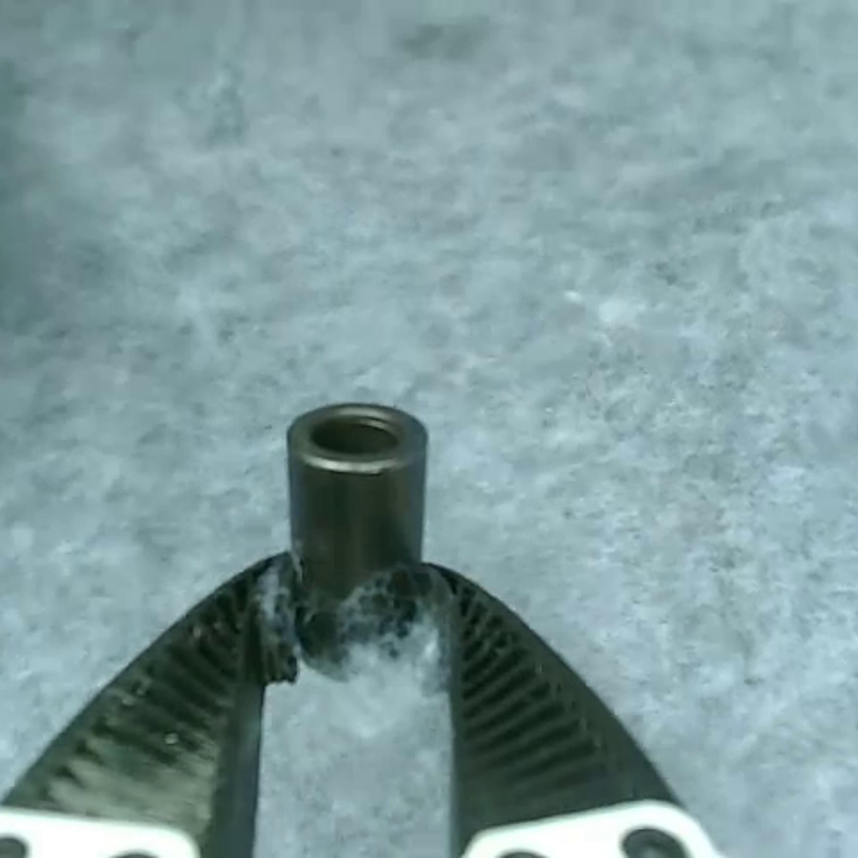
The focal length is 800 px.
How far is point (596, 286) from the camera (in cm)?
14.1
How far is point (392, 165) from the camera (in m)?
0.140
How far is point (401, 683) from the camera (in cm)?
11.0
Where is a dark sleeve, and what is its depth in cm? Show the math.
Position in the image: (354, 479)
Opposite edges: (357, 404), (357, 580)
Size in pixels = 580 - 404 = 176 px
Physical size ≈ 2.3 cm
Depth = focal length * physical size / size in pixels = 800 * 2.3 / 176 = 10.5 cm
